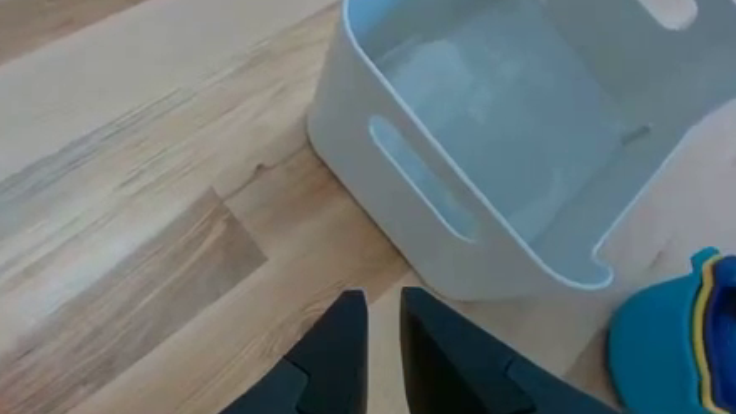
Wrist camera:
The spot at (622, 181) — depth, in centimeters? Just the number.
27.4
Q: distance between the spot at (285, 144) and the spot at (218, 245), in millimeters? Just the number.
59
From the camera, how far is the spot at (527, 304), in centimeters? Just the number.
28.4
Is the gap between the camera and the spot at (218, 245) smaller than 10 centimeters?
Nope.
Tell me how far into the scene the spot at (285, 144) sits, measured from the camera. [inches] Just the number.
10.2
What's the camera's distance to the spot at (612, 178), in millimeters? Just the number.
293
